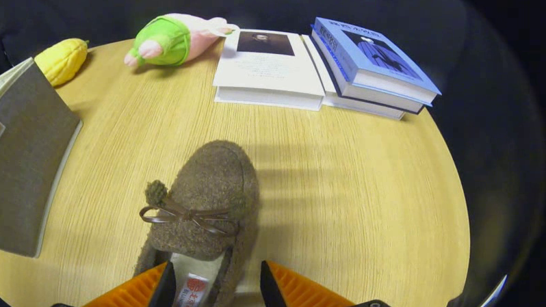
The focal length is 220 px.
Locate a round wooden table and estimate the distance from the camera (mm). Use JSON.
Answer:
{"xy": [335, 206], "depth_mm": 258}

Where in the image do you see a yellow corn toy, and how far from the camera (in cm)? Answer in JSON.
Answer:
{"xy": [61, 59], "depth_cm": 28.8}

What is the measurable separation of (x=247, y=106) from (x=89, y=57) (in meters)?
0.532

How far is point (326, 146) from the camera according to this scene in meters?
0.307

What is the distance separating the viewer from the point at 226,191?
0.171 metres

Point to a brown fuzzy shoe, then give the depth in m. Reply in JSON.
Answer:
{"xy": [204, 206], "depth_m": 0.159}

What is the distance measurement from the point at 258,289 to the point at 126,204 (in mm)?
189

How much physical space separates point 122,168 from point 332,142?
11.50 inches

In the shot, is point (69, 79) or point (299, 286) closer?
point (299, 286)

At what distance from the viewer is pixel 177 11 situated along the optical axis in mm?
498

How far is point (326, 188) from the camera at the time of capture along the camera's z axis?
270 mm

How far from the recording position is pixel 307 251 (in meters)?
0.221

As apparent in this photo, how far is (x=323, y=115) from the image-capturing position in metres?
0.340

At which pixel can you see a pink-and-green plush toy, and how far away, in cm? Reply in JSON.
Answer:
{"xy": [171, 38], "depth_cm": 29.4}

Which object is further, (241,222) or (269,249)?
(269,249)

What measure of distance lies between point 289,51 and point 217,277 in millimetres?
423

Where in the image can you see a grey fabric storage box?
[3, 176]

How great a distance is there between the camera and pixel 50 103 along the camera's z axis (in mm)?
192

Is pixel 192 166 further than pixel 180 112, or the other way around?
pixel 180 112

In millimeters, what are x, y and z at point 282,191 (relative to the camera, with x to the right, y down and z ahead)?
(12, 51, 259)

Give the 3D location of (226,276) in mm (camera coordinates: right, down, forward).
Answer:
(-27, 97, 131)

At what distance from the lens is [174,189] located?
171mm
